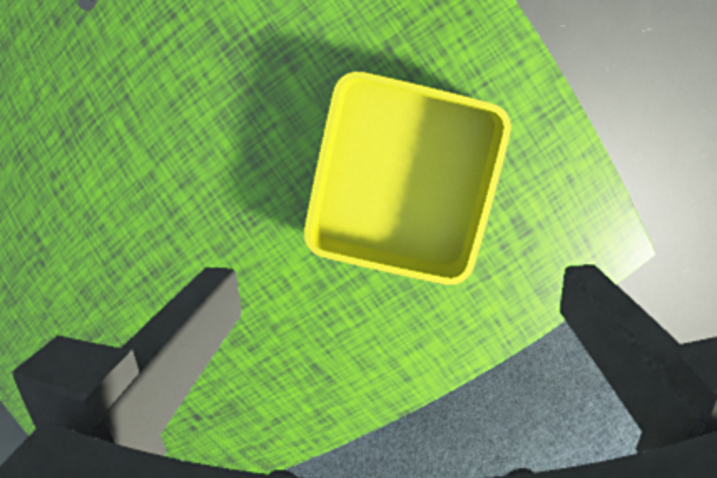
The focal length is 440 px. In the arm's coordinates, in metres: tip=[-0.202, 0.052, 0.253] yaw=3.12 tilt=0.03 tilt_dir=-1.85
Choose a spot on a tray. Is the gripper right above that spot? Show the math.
Tray: pixel (405, 177)
Spot straight below the gripper: (397, 175)
Gap right in the picture ≈ 0.007 m
Gap up in the picture ≈ -0.002 m
Picture right, in the arm's axes = (cos(yaw), sin(yaw)) = (cos(3.12), sin(3.12)) = (-1.000, 0.022)
Picture up, in the arm's axes = (-sin(yaw), cos(yaw)) = (-0.022, -1.000)
Move = gap right × picture right + gap up × picture up = 0.007 × (-1.000, 0.022) + (-0.002) × (-0.022, -1.000) = (-0.007, 0.002) m
New position = tip + move = (-0.202, 0.052) + (-0.007, 0.002) = (-0.209, 0.054) m
Distance to move = √((-0.007)² + 0.002²) = 0.007 m
Lined up (within 0.02 m)? 0.007 < 0.02, so yes
